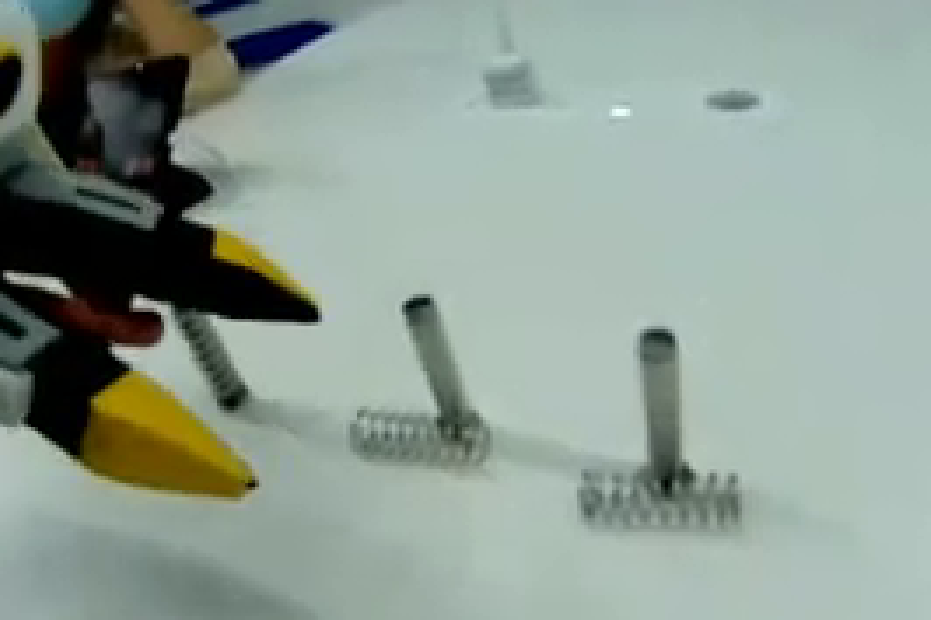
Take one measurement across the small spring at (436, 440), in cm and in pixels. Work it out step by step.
Physical size ≈ 5.4 cm
Opposite edges: (350, 433), (486, 445)
Size in pixels = sqrt((486 - 350)^2 + (445 - 433)^2) = 137 px
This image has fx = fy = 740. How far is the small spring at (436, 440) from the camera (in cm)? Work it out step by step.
Depth = focal length * physical size / size in pixels = 740 * 5.4 / 137 = 29.2 cm
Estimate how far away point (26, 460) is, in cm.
36.5
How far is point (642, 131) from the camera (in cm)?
43.4
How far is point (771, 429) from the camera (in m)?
0.225
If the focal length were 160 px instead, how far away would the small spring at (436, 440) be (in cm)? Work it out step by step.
Depth = focal length * physical size / size in pixels = 160 * 5.4 / 137 = 6.3 cm
